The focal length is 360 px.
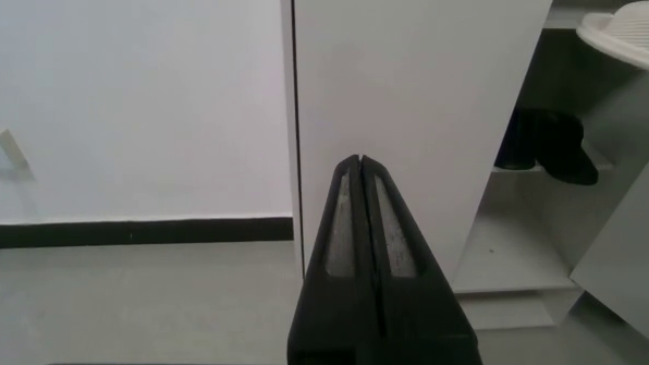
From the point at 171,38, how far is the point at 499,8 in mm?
444

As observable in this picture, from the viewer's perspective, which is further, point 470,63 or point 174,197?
point 174,197

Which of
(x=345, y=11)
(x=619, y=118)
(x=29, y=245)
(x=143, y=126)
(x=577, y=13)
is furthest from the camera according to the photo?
(x=29, y=245)

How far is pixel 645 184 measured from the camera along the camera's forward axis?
43.6 centimetres

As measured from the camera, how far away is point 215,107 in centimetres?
60.0

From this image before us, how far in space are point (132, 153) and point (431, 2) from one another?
22.30 inches

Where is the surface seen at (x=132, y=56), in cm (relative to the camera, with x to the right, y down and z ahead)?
(-28.9, -19.0, 54.4)

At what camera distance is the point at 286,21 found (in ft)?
0.92

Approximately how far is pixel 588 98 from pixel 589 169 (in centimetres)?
14.8

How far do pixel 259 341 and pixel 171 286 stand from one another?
0.704ft

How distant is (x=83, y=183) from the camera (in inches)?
26.70

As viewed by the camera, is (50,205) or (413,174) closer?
(413,174)

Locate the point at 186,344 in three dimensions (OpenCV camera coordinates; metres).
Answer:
(-0.237, 0.279, 0.619)

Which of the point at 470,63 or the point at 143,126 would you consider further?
the point at 143,126

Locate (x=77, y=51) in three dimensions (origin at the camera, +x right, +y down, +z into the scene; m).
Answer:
(-0.365, -0.194, 0.536)

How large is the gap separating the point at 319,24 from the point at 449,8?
0.11 meters

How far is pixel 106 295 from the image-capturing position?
0.69 meters

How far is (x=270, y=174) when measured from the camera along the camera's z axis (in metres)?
0.69

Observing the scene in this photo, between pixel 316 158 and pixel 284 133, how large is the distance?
0.933 feet

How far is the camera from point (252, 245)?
77.6 cm

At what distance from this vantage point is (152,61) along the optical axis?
1.803 feet

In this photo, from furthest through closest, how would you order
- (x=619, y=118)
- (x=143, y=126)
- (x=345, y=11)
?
(x=143, y=126) → (x=619, y=118) → (x=345, y=11)

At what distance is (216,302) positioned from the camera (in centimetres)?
67.8
